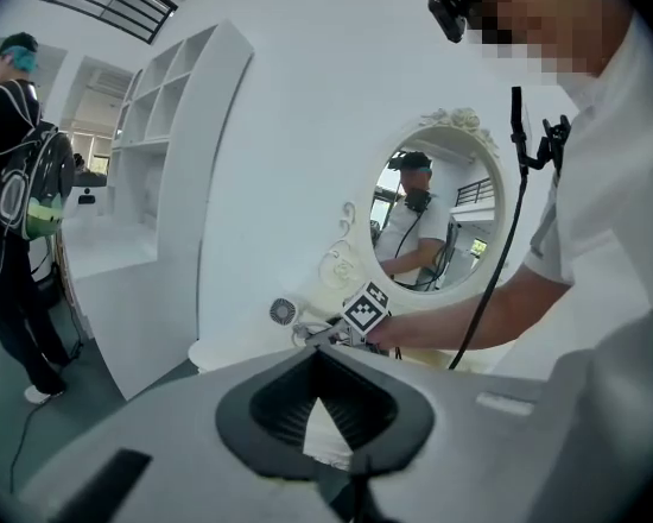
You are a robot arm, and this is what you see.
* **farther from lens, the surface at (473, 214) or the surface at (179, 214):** The surface at (179, 214).
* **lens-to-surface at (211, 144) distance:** 67.0 cm.
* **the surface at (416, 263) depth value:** 60.7 cm.
